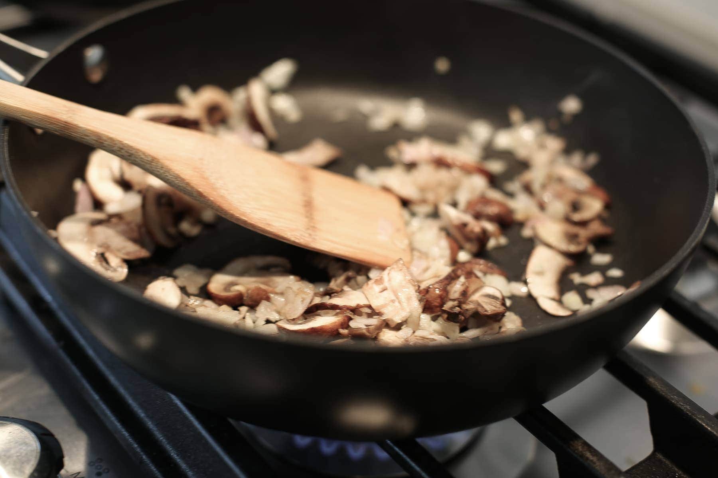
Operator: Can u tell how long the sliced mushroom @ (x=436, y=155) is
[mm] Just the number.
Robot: 44
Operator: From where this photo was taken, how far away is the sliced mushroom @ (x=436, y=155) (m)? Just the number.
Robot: 0.373
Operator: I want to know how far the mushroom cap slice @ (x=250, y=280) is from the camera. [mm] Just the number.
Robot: 309
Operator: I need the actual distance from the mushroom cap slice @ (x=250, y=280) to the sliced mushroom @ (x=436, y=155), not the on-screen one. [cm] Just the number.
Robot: 10.7
